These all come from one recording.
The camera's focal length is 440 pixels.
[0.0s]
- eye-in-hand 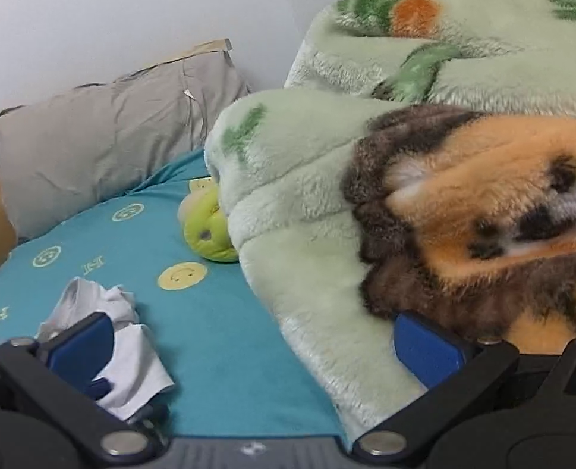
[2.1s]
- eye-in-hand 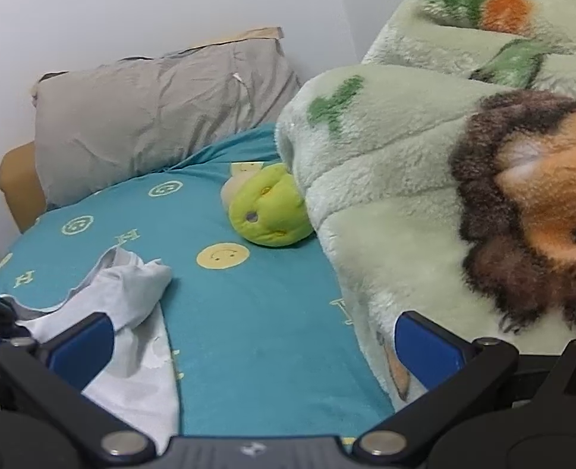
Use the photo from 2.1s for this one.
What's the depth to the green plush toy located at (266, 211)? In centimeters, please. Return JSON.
{"result_cm": 56.7}
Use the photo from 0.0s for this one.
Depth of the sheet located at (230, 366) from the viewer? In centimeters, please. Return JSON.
{"result_cm": 40.9}
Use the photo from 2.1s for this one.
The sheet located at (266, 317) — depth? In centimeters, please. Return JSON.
{"result_cm": 45.0}
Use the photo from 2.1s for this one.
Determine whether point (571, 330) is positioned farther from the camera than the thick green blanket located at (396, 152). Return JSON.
{"result": false}
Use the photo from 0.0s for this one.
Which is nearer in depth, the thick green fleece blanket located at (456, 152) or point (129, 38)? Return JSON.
{"result": "thick green fleece blanket located at (456, 152)"}
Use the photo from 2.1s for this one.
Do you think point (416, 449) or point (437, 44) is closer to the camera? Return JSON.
{"result": "point (416, 449)"}
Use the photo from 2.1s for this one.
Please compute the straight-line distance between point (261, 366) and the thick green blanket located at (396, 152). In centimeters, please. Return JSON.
{"result_cm": 25.0}
